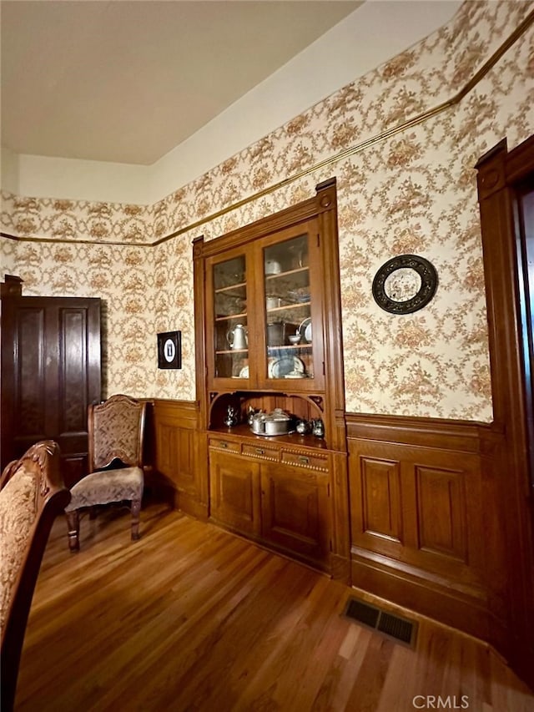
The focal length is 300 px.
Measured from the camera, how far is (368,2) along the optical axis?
1802 millimetres

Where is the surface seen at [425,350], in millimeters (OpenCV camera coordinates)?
(842, -31, 1606)

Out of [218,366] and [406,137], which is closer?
[406,137]

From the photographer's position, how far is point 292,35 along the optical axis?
1.98 metres

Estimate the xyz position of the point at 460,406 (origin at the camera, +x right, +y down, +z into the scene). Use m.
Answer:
(0.97, 0.25, 1.51)

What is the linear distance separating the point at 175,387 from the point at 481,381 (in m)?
2.43

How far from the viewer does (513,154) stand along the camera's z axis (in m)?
1.25

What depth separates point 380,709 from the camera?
1.17 meters

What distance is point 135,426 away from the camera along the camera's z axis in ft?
9.40

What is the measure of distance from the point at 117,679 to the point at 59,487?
1105 millimetres

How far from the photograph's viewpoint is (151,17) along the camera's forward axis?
1872 mm

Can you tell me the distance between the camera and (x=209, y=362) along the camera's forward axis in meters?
2.61

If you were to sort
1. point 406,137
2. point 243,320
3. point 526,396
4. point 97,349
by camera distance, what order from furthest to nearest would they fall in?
point 97,349 → point 243,320 → point 406,137 → point 526,396

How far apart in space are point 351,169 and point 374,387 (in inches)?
52.6

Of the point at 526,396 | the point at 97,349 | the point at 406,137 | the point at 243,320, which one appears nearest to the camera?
the point at 526,396

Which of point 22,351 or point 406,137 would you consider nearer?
point 406,137

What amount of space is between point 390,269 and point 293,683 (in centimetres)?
201

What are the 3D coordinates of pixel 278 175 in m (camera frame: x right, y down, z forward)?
(0.08, -1.33, 2.22)

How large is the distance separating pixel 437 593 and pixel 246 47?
3507 millimetres

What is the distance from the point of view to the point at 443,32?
1584 mm

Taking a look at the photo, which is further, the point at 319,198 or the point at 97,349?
the point at 97,349

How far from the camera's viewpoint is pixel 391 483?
1.71m

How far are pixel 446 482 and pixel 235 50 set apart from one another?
3.02m
